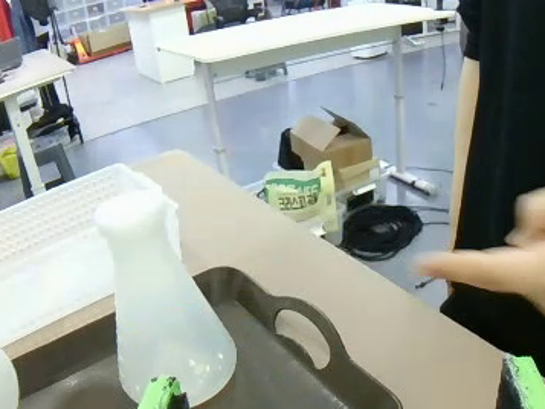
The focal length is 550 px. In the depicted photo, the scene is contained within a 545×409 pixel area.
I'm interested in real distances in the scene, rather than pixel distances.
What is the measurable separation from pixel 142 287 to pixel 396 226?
196.6 centimetres

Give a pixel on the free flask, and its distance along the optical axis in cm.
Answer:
(161, 313), 40.6 cm

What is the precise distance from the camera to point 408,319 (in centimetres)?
49.9

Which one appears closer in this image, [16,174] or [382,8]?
[382,8]

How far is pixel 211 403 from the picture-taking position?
43.7 cm

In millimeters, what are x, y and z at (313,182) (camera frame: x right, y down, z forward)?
(154, -84, 2077)

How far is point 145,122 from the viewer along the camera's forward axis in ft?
14.392

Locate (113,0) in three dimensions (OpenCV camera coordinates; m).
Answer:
(-1.937, -2.453, 6.189)

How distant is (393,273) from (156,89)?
3.853 m

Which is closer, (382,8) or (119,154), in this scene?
(382,8)

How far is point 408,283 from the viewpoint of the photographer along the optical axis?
1.959 metres

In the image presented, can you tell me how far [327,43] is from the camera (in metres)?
1.992

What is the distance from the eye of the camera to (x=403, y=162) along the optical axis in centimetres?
270.0

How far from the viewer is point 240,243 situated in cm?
67.4

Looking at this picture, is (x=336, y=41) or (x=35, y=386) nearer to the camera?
(x=35, y=386)

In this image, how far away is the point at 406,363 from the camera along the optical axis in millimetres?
446

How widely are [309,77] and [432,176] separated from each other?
96.41 inches

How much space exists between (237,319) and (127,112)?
14.647 ft
